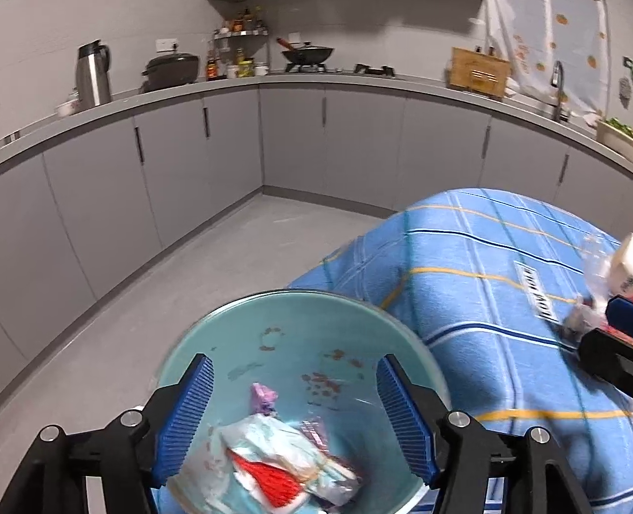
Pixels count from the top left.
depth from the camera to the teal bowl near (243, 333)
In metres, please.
0.283 m.
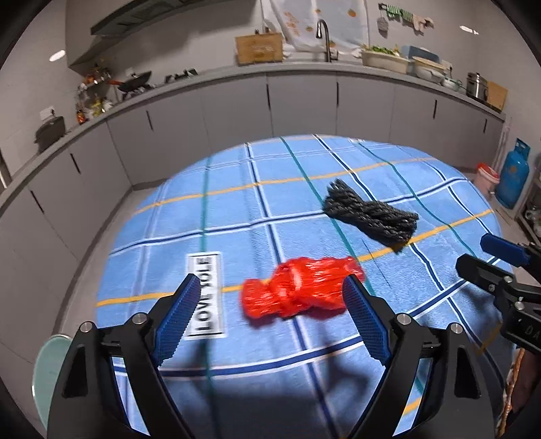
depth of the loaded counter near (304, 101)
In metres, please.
1.132 m.
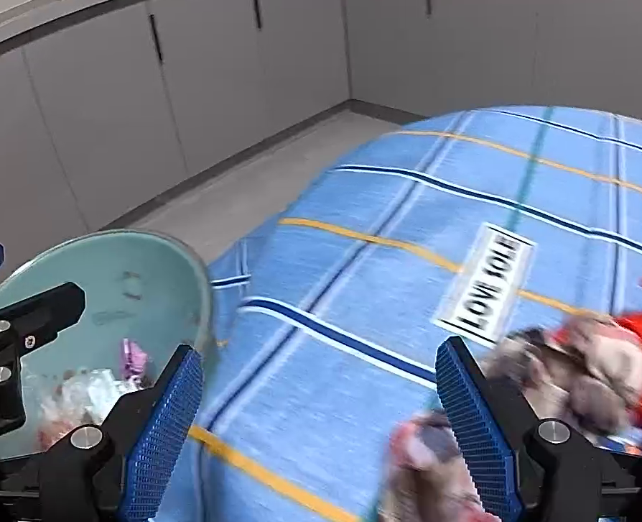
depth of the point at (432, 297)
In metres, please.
0.240 m.
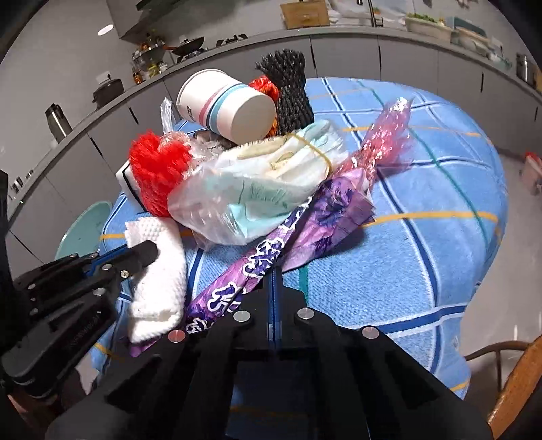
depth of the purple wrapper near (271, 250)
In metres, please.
0.118 m.
